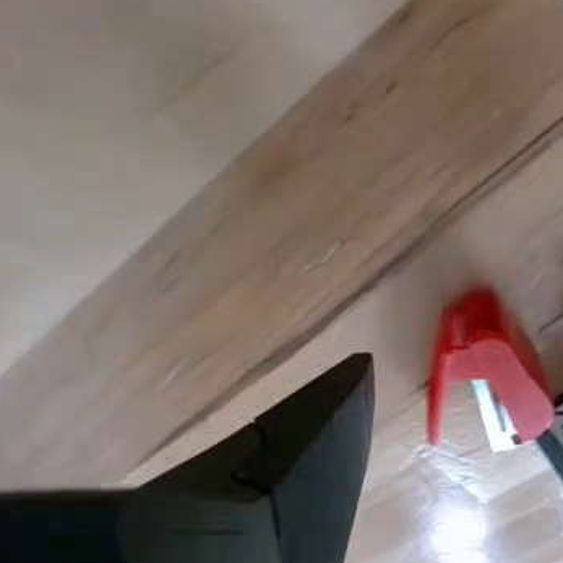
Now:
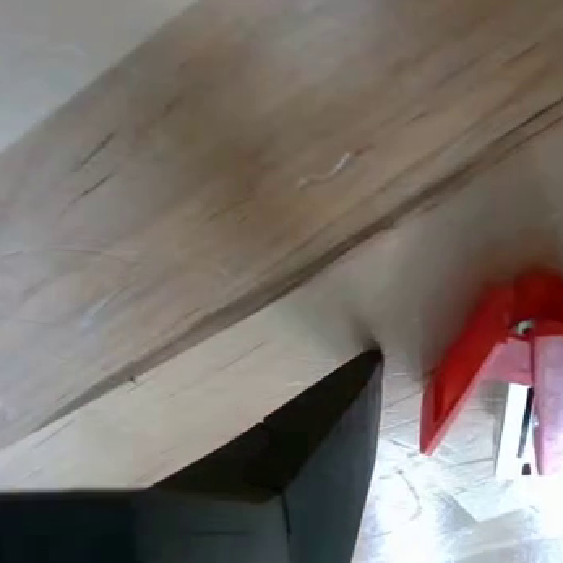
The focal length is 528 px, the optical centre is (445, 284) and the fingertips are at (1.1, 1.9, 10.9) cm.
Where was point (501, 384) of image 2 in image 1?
[474, 388]
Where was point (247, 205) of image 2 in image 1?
[273, 286]
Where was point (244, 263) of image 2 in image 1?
[275, 325]
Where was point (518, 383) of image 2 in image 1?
[478, 379]
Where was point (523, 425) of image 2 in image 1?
[496, 408]
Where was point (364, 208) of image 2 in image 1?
[352, 278]
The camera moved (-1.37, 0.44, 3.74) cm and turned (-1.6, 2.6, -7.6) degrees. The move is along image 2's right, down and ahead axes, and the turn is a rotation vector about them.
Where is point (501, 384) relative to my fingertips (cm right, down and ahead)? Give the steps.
In image 1: (474, 388)
Lens distortion: small
With the camera's turn undone = (474, 388) rotated by (1.6, -2.6, 7.6) degrees = (437, 374)
Disparity in x = 437 − 501 = -64 px
Pixels from centre = 437 − 445 = -8 px
Depth = (focal length × move right − pixels from centre × move ahead) ÷ disparity = (528 × (-1.37) − (-8) × 3.74) ÷ (-64) = (-723.36 − (-29.92)) ÷ (-64) = -693.44 ÷ (-64) = 10.8 cm
Right of the camera = (x − centre x) × depth ÷ focal length = (501 − 445) × 10.8 ÷ 528 = 1.1 cm
Down from the camera = (y − centre y) × depth ÷ focal length = (384 − 284) × 10.8 ÷ 528 = 2.0 cm
Offset = (right, down, depth) − fingertips = (1.1, 2.0, 10.8) − (1.1, 1.9, 10.9) = (0.0, 0.1, -0.1) cm
Between the fingers? yes
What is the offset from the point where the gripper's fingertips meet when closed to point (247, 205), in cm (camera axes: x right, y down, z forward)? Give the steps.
In image 1: (273, 286)
Lens distortion: small
With the camera's turn undone = (273, 286) rotated by (1.6, -2.6, 7.6) degrees = (248, 246)
Disparity in y = 246 − 205 = 41 px
Pixels from centre = 246 − 284 = -38 px
Depth = (focal length × move down − pixels from centre × move ahead) ÷ disparity = (528 × 0.44 − (-38) × 3.74) ÷ 41 = (232.32 − (-142.12)) ÷ 41 = 374.44 ÷ 41 = 9.1 cm
Right of the camera = (x − centre x) × depth ÷ focal length = (247 − 445) × 9.1 ÷ 528 = -3.4 cm
Down from the camera = (y − centre y) × depth ÷ focal length = (205 − 284) × 9.1 ÷ 528 = -1.4 cm
Offset = (right, down, depth) − fingertips = (-3.4, -1.4, 9.1) − (1.1, 1.9, 10.9) = (-4.5, -3.3, -1.8) cm
Between the fingers? no
